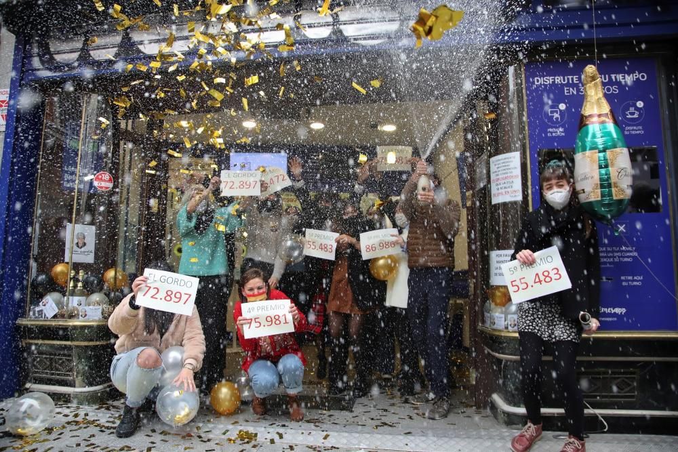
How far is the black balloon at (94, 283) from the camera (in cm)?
471.1
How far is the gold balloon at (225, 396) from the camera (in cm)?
371.3
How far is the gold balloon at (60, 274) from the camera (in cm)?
466.0
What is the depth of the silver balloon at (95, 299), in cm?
451.6
